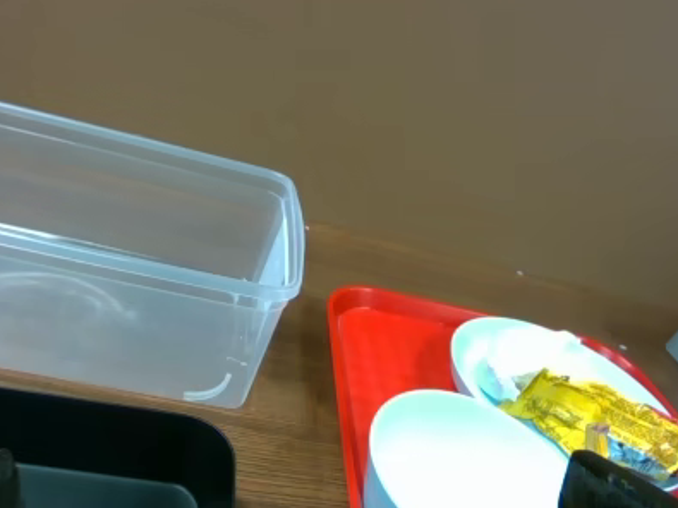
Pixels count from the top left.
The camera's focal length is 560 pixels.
is the gripper right of the yellow wrapper located at (598, 414)
1: Yes
2: No
2: No
Advance the TCP 500 mm along its approach direction: would it remain short of the yellow wrapper located at (598, 414)?
1: No
2: Yes
1: No
my fingertips and the black bin located at (90, 471): how far apart?
1: 126 mm
2: 371 mm
3: 216 mm
4: 637 mm
3: 216 mm
How far are the gripper fingertips from the empty bowl located at (467, 471)?
1: 266 mm
2: 553 mm
1: 266 mm
